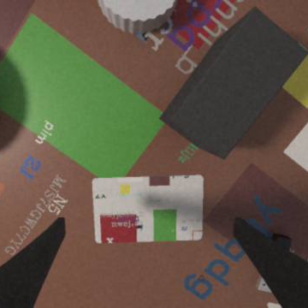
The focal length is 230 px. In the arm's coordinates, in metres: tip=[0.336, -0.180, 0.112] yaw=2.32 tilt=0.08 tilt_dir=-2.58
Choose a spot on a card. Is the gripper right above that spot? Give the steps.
Card: pixel (148, 208)
Spot straight below the gripper: (143, 194)
Error right in the image ~ 0.004 m
Error up in the image ~ -0.012 m
Image right, in the arm's axes = (cos(yaw), sin(yaw)) = (cos(2.32), sin(2.32)) = (-0.681, 0.732)
Image up, in the arm's axes = (-sin(yaw), cos(yaw)) = (-0.732, -0.681)
Move = error right * image right + error up * image up = 0.004 * (-0.681, 0.732) + (-0.012) * (-0.732, -0.681) = (0.006, 0.011) m
Goal = tip + move = (0.336, -0.180) + (0.006, 0.011) = (0.342, -0.169) m
Distance to move = sqrt(0.006**2 + 0.011**2) = 0.013 m
Lined up (within 0.02 m)? 0.013 < 0.02, so yes
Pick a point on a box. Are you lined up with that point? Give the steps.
Box: pixel (233, 84)
Spot straight below the gripper: (143, 194)
Error right in the image ~ 0.042 m
Error up in the image ~ 0.076 m
Image right, in the arm's axes = (cos(yaw), sin(yaw)) = (cos(2.32), sin(2.32)) = (-0.681, 0.732)
Image up, in the arm's axes = (-sin(yaw), cos(yaw)) = (-0.732, -0.681)
Move = error right * image right + error up * image up = 0.042 * (-0.681, 0.732) + 0.076 * (-0.732, -0.681) = (-0.084, -0.021) m
Goal = tip + move = (0.336, -0.180) + (-0.084, -0.021) = (0.252, -0.201) m
Distance to move = sqrt((-0.084)**2 + (-0.021)**2) = 0.087 m
Lined up (within 0.02 m)? 0.087 >= 0.02, so no
